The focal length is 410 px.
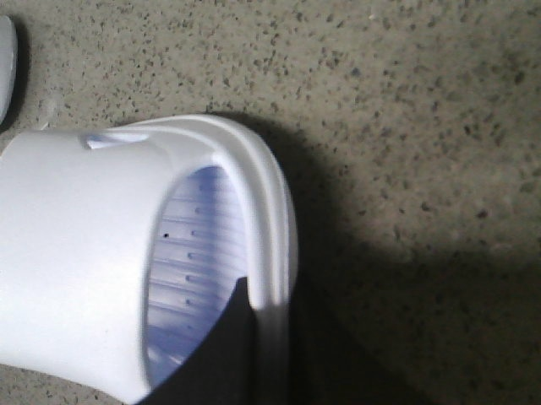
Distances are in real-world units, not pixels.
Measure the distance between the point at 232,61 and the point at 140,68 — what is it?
60mm

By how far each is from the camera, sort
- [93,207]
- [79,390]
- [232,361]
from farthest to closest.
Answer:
[79,390], [93,207], [232,361]

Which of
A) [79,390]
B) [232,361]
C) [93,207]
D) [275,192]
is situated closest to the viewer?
[232,361]

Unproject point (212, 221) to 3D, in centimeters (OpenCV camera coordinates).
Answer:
(-2.2, 1.0, 14.8)

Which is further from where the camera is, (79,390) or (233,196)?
(79,390)

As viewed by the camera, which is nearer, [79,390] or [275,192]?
[275,192]

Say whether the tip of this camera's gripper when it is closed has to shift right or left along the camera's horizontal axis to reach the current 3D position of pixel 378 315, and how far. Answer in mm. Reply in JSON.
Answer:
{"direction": "right", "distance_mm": 30}

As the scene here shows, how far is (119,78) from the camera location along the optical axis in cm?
20.9

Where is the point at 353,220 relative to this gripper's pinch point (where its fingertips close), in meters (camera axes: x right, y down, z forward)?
(0.024, -0.024, 0.011)

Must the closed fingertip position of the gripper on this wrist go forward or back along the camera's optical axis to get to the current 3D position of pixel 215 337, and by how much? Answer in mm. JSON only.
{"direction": "back", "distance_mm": 35}

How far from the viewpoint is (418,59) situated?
0.12 metres

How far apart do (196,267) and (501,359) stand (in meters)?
0.10

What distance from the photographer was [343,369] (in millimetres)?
69

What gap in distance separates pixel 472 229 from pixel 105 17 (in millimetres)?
206

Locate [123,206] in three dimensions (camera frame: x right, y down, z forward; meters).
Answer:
(-0.047, 0.004, 0.130)

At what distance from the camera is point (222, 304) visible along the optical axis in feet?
0.47

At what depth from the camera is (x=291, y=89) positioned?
0.474 ft

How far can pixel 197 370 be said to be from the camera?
71 mm

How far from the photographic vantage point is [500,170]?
0.10 meters

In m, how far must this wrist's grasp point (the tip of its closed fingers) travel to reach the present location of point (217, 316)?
0.04

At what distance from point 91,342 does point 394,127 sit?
4.35 inches

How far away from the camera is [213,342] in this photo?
8.1 centimetres

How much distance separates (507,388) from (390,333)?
0.099 feet

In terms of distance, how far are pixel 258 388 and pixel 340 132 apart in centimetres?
8.7

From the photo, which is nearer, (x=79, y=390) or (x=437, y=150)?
(x=437, y=150)

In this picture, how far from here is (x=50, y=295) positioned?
0.13 metres

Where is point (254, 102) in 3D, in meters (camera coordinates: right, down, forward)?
(-0.007, -0.034, 0.155)
